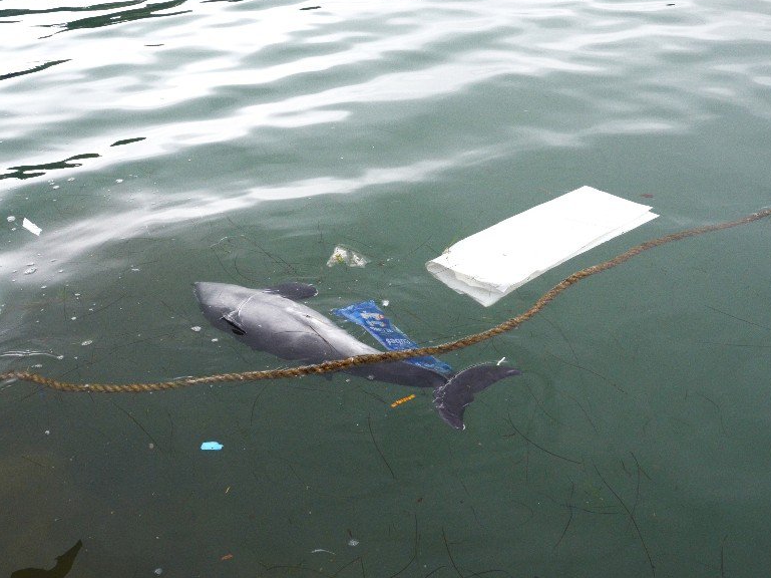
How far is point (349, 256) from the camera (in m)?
4.95
